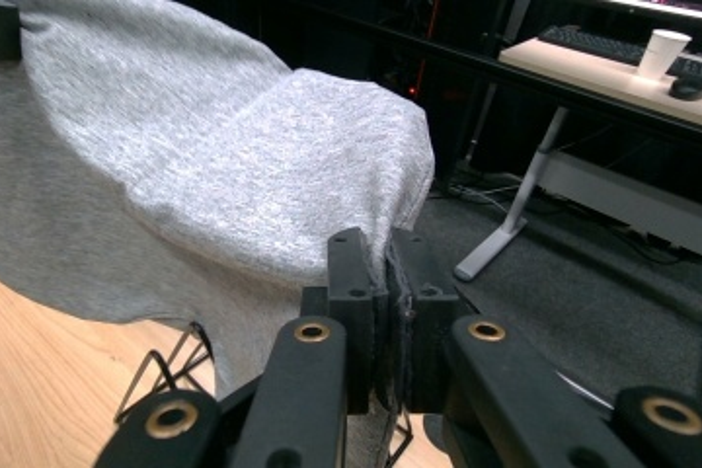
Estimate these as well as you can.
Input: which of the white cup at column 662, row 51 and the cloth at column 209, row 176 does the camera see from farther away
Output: The white cup is deeper.
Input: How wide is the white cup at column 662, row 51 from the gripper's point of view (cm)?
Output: 6.7 centimeters wide.
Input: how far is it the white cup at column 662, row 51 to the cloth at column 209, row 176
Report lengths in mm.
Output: ~1185 millimeters
